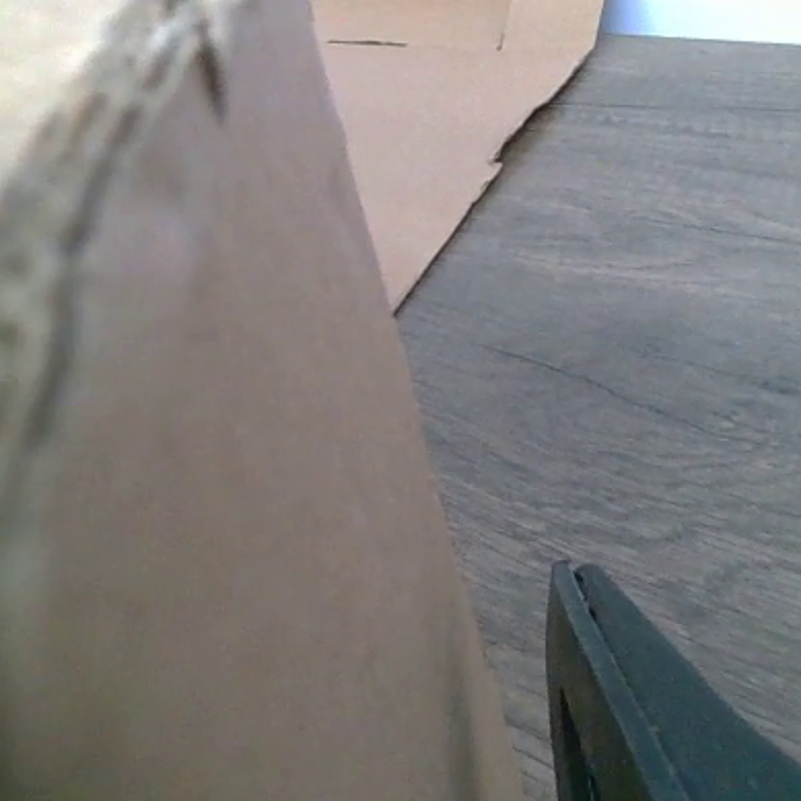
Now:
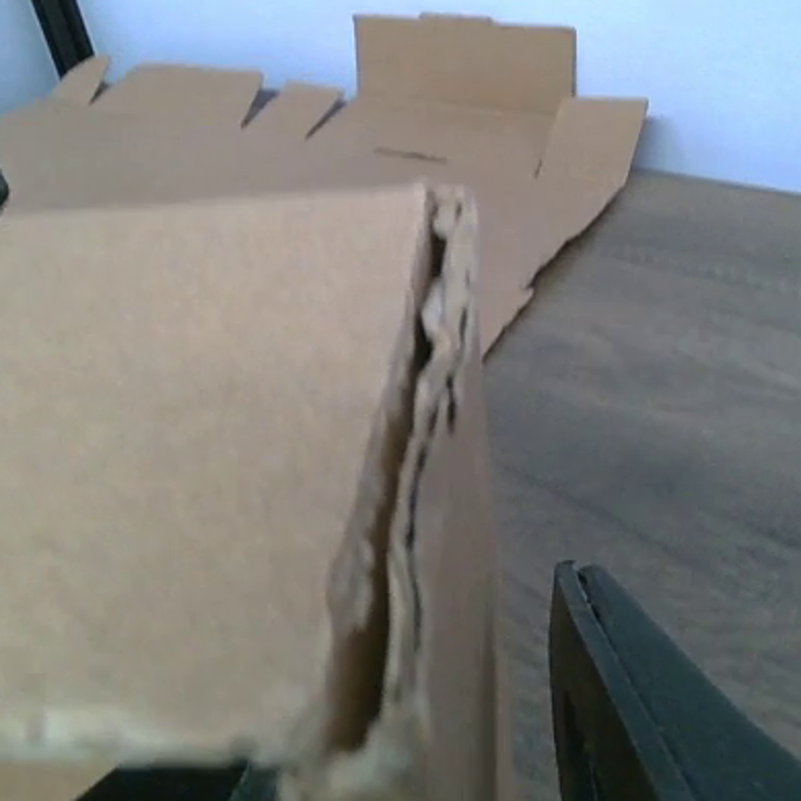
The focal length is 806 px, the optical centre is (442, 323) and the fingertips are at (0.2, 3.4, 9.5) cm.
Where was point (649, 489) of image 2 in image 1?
[633, 351]
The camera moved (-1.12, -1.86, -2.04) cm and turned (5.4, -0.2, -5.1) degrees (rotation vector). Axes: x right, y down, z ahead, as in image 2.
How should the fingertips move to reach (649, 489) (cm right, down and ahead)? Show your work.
Same point in image 1: (633, 351)
Lens distortion: small
Without the rotation = (633, 351) rotated by (-5.4, 0.2, 5.1) degrees = (631, 445)
Parallax in y = 445 - 489 = -44 px
Pixels from centre = 445 - 323 = 122 px
Depth = (focal length · move down - pixels from centre · move ahead) / parallax = (806 · (-1.86) - 122 · (-2.04)) / (-44) = (-1499.16 - (-248.88)) / (-44) = -1250.28 / (-44) = 28.4 cm
Right of the camera = (x - centre x) · depth / focal length = (649 - 442) · 28.4 / 806 = 7.3 cm
Down from the camera = (y - centre y) · depth / focal length = (489 - 323) · 28.4 / 806 = 5.8 cm
Offset = (right, down, depth) - fingertips = (7.3, 5.8, 28.4) - (0.2, 3.4, 9.5) = (7.1, 2.4, 18.9) cm
Between the fingers? no
